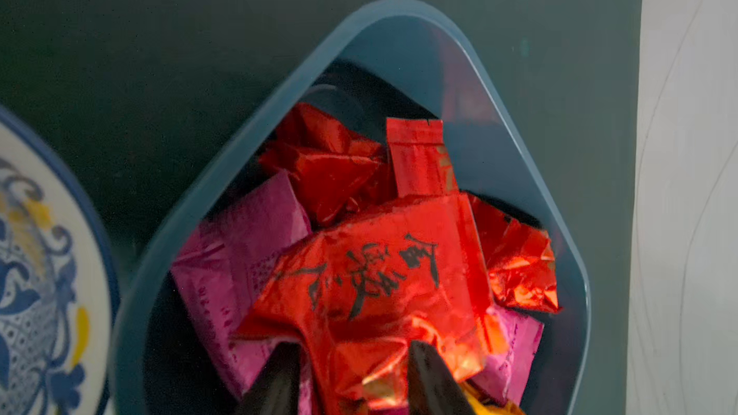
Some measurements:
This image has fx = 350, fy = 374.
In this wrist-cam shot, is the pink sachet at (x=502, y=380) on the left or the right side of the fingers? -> right
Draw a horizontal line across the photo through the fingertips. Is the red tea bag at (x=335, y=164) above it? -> yes
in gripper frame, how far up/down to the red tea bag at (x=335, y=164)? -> up: 3.2 cm
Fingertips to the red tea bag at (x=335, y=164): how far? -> 6.1 cm
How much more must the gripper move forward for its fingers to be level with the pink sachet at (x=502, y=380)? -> 5.4 cm
